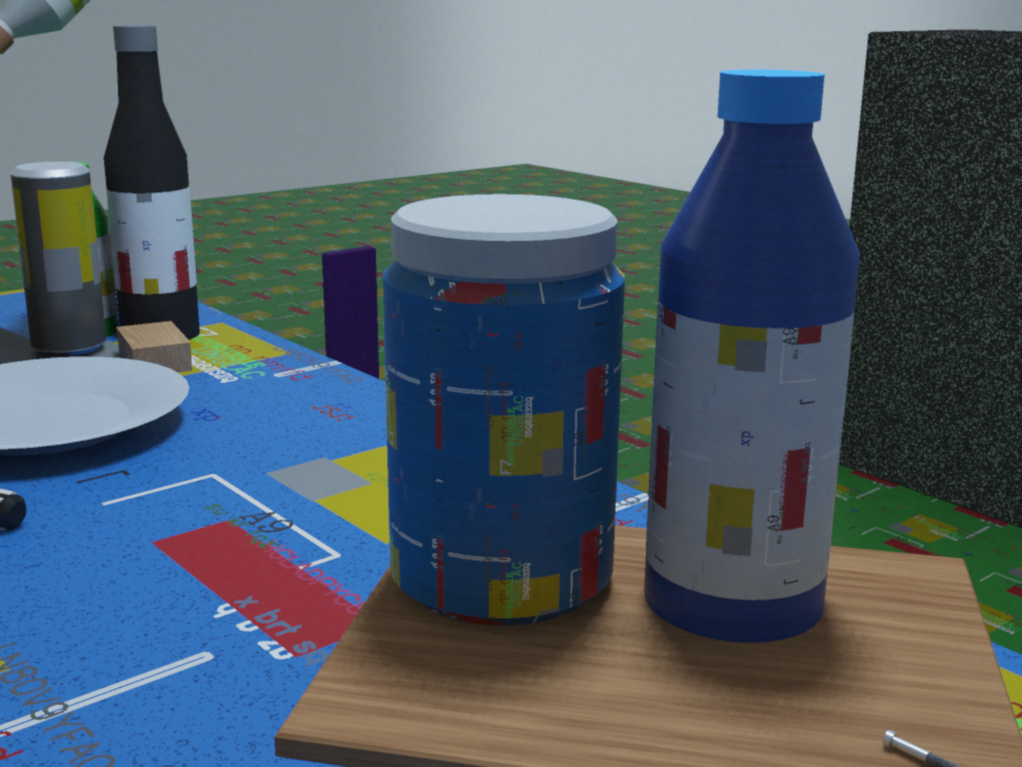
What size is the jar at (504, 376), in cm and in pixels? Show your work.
Actual span ≈ 13.8 cm
Edge pixels: (504, 195), (504, 624)
Apparent span = 624 - 195 = 429 px
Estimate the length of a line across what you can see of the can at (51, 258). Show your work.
Actual span ≈ 5.2 cm
Edge pixels: (21, 262), (97, 254)
Apparent span = √((97 - 21)² + (262 - 254)²) = 76 px
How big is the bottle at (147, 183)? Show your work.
Actual span ≈ 21.4 cm
Edge pixels: (135, 25), (158, 322)
Apparent span = √((158 - 135)² + (322 - 25)²) = 298 px
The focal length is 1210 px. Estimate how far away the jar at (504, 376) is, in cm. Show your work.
Distance from the camera = focal length · actual span / apparent span = 1210 · 13.8 / 429 = 38.9 cm
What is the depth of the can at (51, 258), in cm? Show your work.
Distance from the camera = focal length · actual span / apparent span = 1210 · 5.2 / 76 = 82.8 cm
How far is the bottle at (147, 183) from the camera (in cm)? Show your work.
Distance from the camera = focal length · actual span / apparent span = 1210 · 21.4 / 298 = 86.9 cm
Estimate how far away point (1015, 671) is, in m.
0.487
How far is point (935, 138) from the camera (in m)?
2.301
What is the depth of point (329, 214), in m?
5.431
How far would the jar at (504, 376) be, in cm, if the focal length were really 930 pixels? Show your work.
Distance from the camera = focal length · actual span / apparent span = 930 · 13.8 / 429 = 29.9 cm
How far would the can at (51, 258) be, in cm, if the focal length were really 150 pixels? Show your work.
Distance from the camera = focal length · actual span / apparent span = 150 · 5.2 / 76 = 10.3 cm
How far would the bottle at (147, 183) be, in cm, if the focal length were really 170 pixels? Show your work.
Distance from the camera = focal length · actual span / apparent span = 170 · 21.4 / 298 = 12.2 cm
